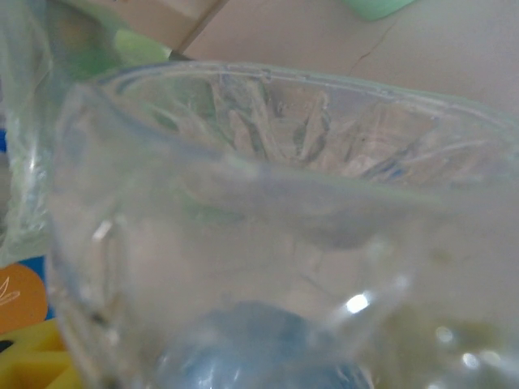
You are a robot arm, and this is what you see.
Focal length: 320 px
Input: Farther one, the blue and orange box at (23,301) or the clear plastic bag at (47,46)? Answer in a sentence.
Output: Of the blue and orange box at (23,301) and the clear plastic bag at (47,46), the more remote from the camera is the blue and orange box.
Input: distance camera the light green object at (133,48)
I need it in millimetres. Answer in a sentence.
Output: In this image, the depth of the light green object at (133,48) is roughly 272 millimetres.
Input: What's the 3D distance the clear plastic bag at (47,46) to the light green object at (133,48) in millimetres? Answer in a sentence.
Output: The 3D distance between the clear plastic bag at (47,46) and the light green object at (133,48) comes to 81 millimetres.
